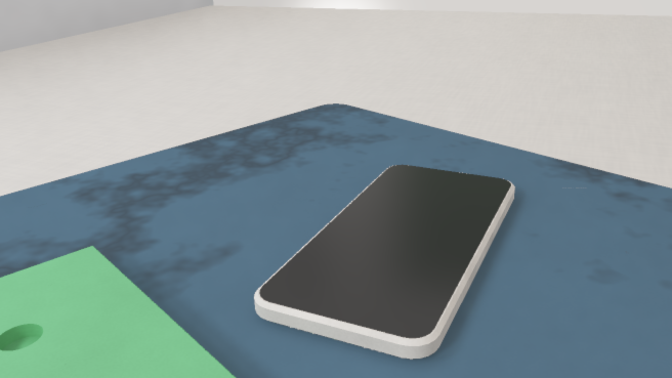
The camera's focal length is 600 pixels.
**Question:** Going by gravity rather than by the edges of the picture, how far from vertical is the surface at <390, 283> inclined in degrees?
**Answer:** 90

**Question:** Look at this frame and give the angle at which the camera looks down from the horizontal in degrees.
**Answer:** 24

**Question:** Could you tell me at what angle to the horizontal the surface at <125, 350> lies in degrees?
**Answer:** 0

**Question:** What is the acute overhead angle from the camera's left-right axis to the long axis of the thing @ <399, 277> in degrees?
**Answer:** 64

